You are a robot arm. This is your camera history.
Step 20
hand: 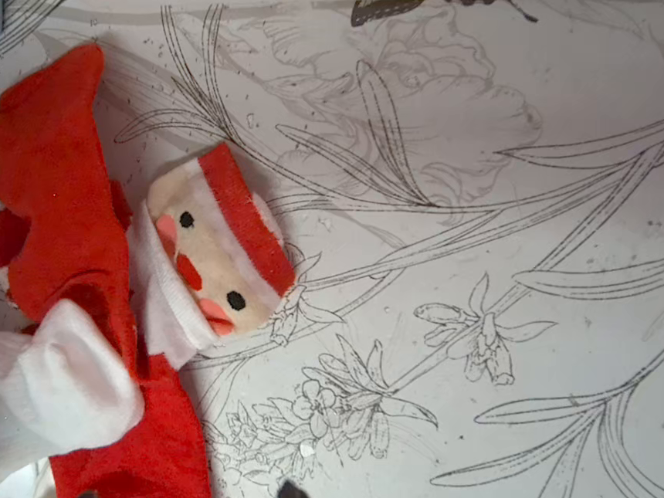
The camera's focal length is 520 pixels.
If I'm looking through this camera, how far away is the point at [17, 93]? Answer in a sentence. Along the camera's viewing axis, the point at [17, 93] is 23.6 cm out.
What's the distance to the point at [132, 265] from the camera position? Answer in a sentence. Along the camera's viewing axis, the point at [132, 265] is 21.9 cm out.
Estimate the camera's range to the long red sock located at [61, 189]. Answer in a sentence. The range from the camera to the long red sock located at [61, 189] is 19.7 cm.
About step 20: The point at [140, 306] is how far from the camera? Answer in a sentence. From the lens, the point at [140, 306] is about 21.3 cm away.
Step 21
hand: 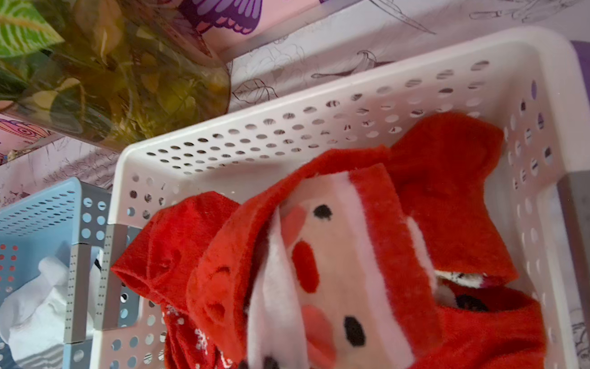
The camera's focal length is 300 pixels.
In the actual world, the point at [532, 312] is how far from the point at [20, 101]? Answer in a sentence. In the real scene, the point at [532, 312] and the point at [20, 101] are separated by 32.6 cm, point to point.
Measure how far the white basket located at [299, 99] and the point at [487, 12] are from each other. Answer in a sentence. The vector from the white basket located at [299, 99] to the point at [487, 12] has a length of 15.8 cm.
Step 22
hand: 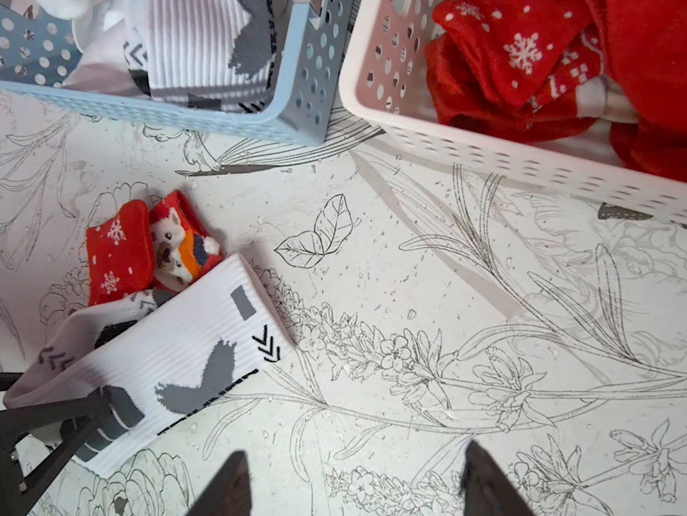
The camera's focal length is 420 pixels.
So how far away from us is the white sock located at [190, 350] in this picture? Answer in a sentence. The white sock located at [190, 350] sits 31.5 cm from the camera.
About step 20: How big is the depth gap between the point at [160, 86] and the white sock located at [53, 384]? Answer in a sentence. The camera's distance to the point at [160, 86] is greater than its distance to the white sock located at [53, 384] by 3.8 cm.
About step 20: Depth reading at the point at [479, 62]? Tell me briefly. The point at [479, 62] is at a depth of 22.5 cm.
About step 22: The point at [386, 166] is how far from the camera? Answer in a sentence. The point at [386, 166] lies at roughly 29.1 cm from the camera.
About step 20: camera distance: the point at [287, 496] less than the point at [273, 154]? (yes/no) yes
